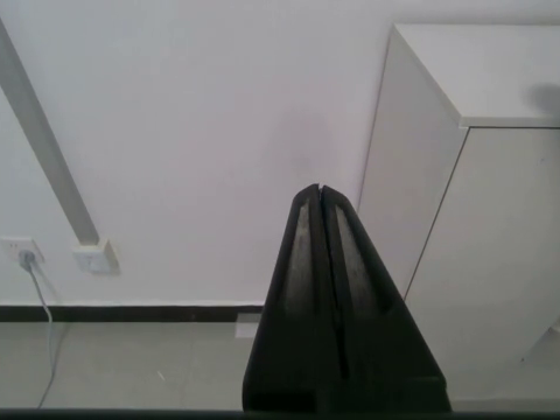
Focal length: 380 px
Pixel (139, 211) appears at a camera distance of 886 millimetres.
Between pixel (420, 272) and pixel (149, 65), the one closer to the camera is pixel (420, 272).
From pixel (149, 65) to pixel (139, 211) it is 350 millimetres.
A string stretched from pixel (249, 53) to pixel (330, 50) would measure 139 millimetres.
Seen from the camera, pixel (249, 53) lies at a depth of 653 millimetres.
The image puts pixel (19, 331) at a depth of 1153 millimetres.
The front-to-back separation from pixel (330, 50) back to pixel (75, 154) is 132 millimetres.
